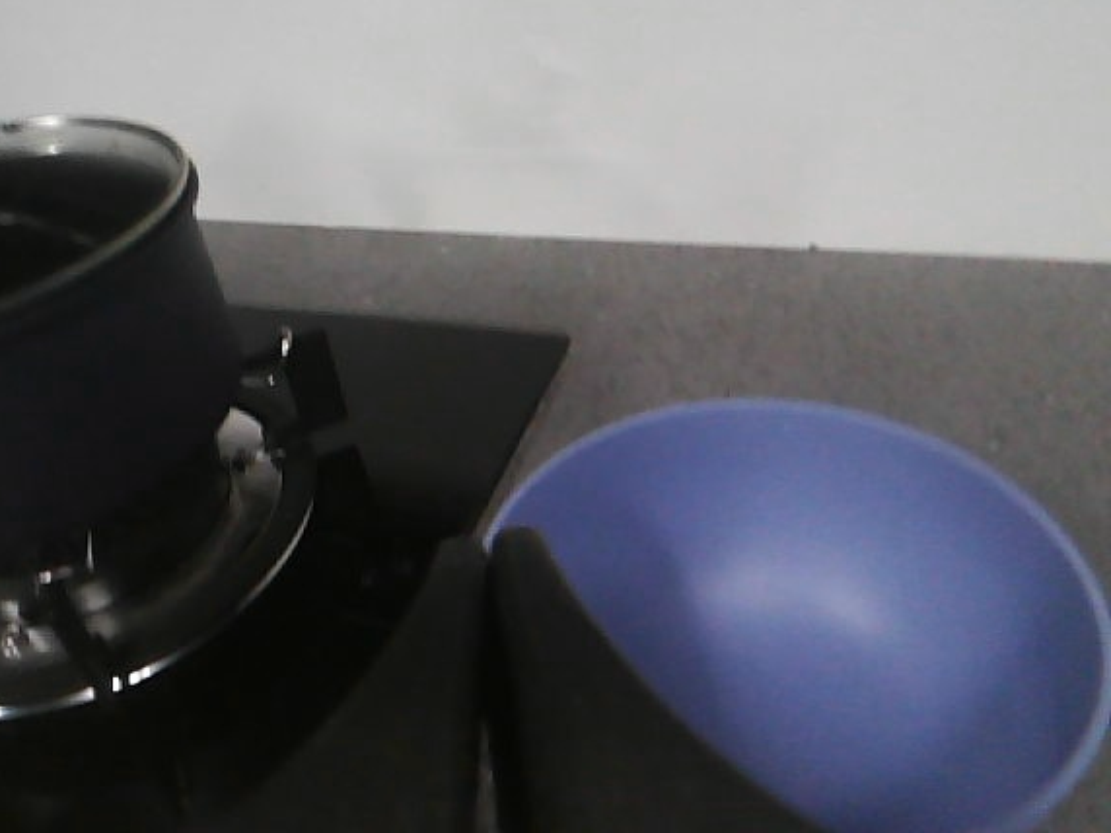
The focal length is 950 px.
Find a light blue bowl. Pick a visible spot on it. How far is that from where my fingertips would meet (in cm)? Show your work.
Where the fingertips would meet: at (501, 604), depth ≈ 11.7 cm
Light blue bowl: at (841, 598), depth ≈ 29.3 cm
Ahead = object depth − fingertip depth = 29.3 − 11.7 = 17.6 cm
Right of the fingertips ≈ 10.5 cm
Down from the fingertips ≈ 4.5 cm
Total distance = √(ahead² + right² + down²) = √(17.6² + 10.5² + 4.5²) = 21.0 cm
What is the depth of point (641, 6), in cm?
47.2
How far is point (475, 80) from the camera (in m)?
0.521
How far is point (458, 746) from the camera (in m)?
0.071
